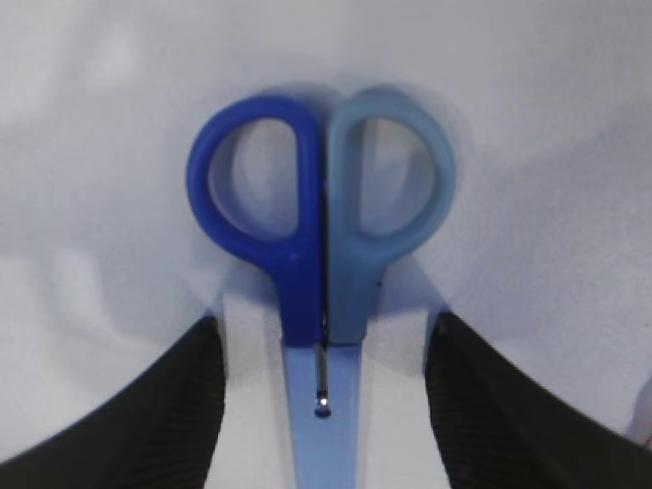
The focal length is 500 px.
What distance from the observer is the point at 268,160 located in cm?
10.1

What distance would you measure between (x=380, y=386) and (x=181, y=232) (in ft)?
0.200

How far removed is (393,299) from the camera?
0.115 meters

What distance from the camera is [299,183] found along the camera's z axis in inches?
3.88

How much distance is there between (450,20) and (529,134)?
2.7 centimetres

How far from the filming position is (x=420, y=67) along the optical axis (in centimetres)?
9.5

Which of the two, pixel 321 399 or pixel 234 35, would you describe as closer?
pixel 234 35

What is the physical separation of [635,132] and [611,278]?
3.3cm

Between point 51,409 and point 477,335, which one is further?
point 51,409

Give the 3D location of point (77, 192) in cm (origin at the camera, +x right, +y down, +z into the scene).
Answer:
(-5.2, -0.7, 10.6)

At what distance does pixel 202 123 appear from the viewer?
9.9cm

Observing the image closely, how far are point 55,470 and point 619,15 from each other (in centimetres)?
11.4

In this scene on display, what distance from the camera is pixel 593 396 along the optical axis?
0.125 metres

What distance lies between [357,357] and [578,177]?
2.40 inches

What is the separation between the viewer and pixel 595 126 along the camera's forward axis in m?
0.099

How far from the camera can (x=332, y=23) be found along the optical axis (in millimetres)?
92

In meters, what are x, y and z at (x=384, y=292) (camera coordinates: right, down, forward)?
(0.013, 0.016, 0.114)

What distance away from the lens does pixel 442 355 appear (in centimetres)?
10.7

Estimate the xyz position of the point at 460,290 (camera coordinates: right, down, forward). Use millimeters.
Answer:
(30, 15, 114)

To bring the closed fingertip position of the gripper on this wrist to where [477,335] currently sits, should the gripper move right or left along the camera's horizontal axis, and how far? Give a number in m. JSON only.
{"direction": "right", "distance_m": 0.033}

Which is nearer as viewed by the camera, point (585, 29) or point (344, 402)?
point (585, 29)

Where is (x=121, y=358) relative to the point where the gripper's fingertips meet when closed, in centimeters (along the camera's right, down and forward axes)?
(-4.9, 0.7, 0.1)

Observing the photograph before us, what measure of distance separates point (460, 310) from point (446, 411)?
2.3 centimetres

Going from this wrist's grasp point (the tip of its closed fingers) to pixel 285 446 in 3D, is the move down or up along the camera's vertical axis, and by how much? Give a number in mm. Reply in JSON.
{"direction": "down", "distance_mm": 33}

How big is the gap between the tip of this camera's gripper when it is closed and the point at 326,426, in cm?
2.3
